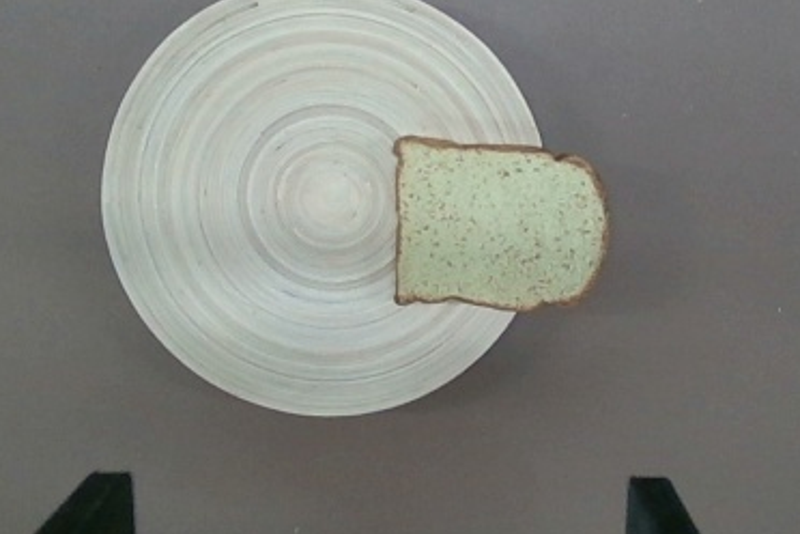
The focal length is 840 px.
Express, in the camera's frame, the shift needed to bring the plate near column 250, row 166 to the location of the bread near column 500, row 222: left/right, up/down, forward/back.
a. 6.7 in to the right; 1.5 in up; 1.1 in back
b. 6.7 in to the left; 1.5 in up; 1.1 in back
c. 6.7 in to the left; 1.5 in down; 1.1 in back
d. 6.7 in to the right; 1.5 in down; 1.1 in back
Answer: d. 6.7 in to the right; 1.5 in down; 1.1 in back
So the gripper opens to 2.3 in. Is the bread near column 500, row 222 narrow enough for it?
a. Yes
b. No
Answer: b. No
